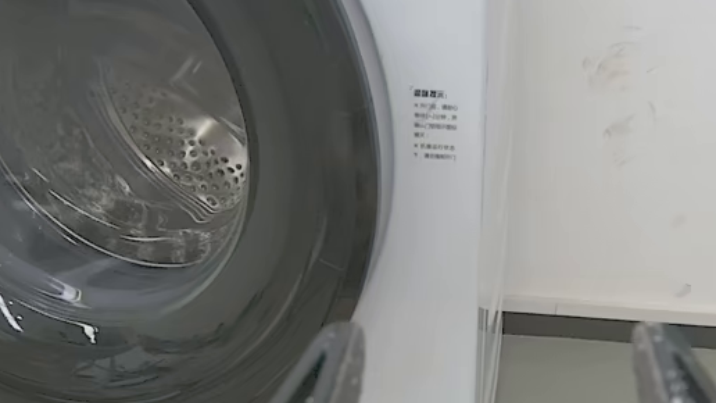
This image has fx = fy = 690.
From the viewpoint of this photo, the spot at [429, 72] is 18 in away.
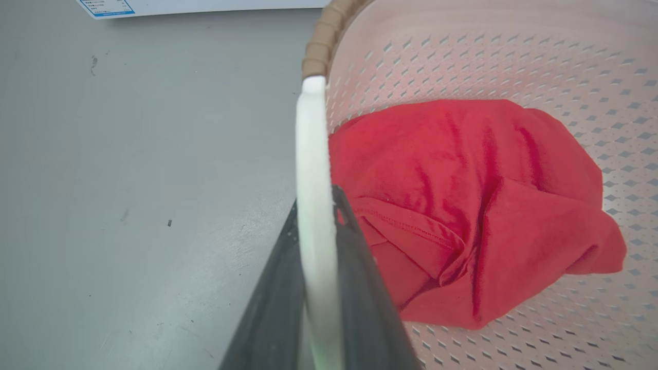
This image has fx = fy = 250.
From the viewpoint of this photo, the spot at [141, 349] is 14 in away.
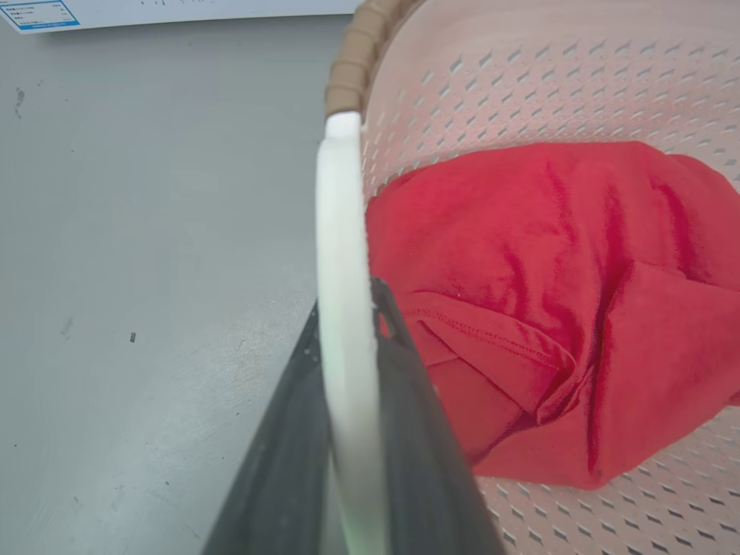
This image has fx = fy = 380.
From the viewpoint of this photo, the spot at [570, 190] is 9 in away.
